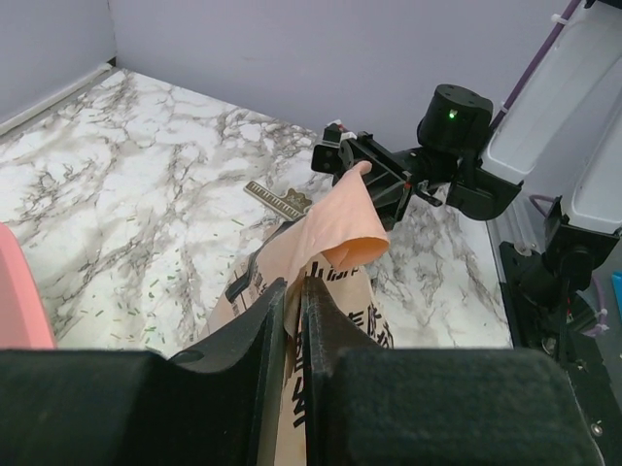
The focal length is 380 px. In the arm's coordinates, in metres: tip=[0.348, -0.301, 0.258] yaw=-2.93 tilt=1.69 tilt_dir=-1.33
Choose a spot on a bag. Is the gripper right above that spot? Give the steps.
Bag: pixel (335, 218)
Going straight down, the gripper lands at: (296, 285)
Error right in the image ≈ 0.010 m
Error up in the image ≈ 0.012 m
Image right, in the arm's axes = (cos(yaw), sin(yaw)) = (cos(-2.93), sin(-2.93)) = (-0.978, -0.210)
Image up, in the arm's axes = (-sin(yaw), cos(yaw)) = (0.210, -0.978)
Move = error right · image right + error up · image up = 0.010 · (-0.978, -0.210) + 0.012 · (0.210, -0.978) = (-0.007, -0.014) m
Target = tip + move = (0.348, -0.301) + (-0.007, -0.014) = (0.341, -0.315) m
Distance to move = √((-0.007)² + (-0.014)²) = 0.016 m
Lined up (within 0.02 m)? 0.016 < 0.02, so yes
